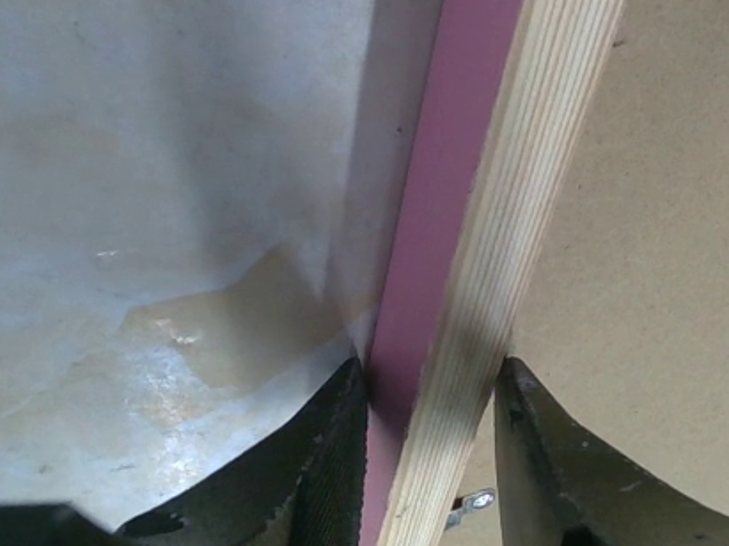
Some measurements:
The spot at [385, 202] lies at roughly 12.7 centimeters from the camera.
From where the picture was taken, the striped wooden rail at pixel [536, 139] is about 11.1 centimeters away.
The camera sees the spot at [399, 316] at a depth of 13.5 centimeters.
Relative to the camera, the spot at [527, 199] sits at a depth of 11.8 centimeters.
The spot at [86, 360] appears at a camera distance of 12.8 centimeters.
From the viewpoint of this photo, the spot at [268, 247] is 12.5 centimeters away.
Looking through the camera, the spot at [302, 233] is about 12.6 centimeters away.
